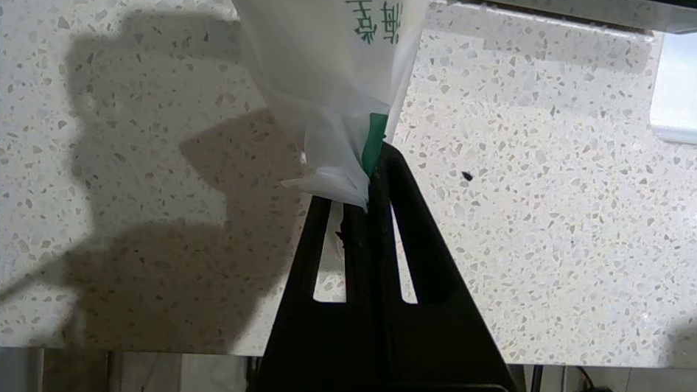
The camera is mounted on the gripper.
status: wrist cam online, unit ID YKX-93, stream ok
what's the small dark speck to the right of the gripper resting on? It's resting on the pale speckled countertop.
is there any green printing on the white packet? Yes, there are green characters printed on it.
Give me the depth of the white sachet @ (325, 54). Give it in centimeters. A rough figure will do. 10 centimetres
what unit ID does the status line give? YKX-93
Relative to the camera, is the spot at pixel (541, 121) nearer than the spot at pixel (407, 5)? (yes/no) No
Can you tell how far the spot at pixel (635, 347) is from the camera in centimeters? A rough figure will do. 28 centimetres
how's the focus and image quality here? A bit soft and grainy.
